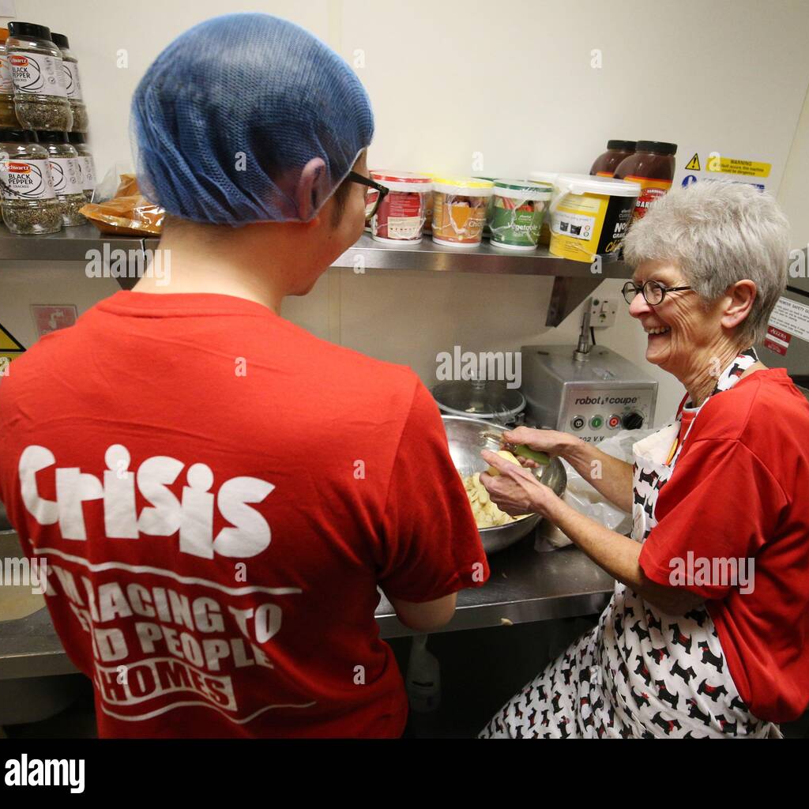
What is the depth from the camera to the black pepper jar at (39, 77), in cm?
104.0
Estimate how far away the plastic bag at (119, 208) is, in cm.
110.8
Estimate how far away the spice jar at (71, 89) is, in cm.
114.5
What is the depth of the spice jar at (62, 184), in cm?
111.2
